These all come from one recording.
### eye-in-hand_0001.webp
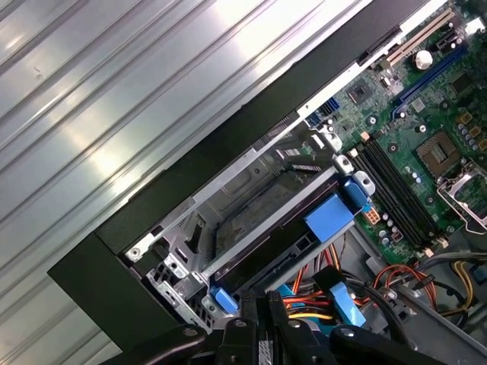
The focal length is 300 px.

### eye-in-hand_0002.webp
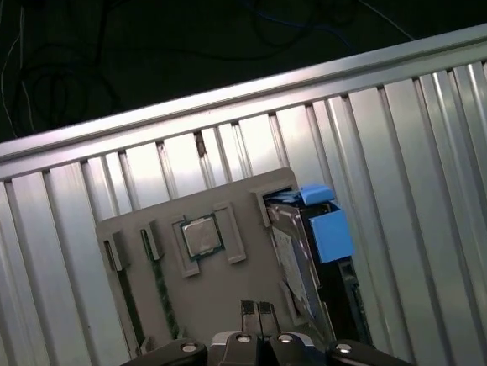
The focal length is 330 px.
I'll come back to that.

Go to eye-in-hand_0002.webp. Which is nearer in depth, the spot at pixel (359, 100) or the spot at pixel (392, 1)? The spot at pixel (359, 100)
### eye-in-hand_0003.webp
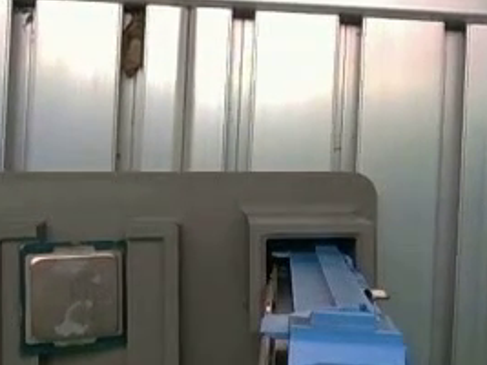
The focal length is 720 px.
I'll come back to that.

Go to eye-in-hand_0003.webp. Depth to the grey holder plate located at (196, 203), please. Around 10.2 inches
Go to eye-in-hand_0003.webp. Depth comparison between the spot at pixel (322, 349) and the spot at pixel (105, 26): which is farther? The spot at pixel (105, 26)
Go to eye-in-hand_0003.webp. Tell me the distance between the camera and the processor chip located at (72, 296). Around 9.9 inches
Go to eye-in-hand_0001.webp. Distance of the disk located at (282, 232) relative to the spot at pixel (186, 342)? Around 4.2 inches
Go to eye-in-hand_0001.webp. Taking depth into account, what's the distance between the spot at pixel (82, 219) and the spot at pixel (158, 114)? Around 5.7 inches
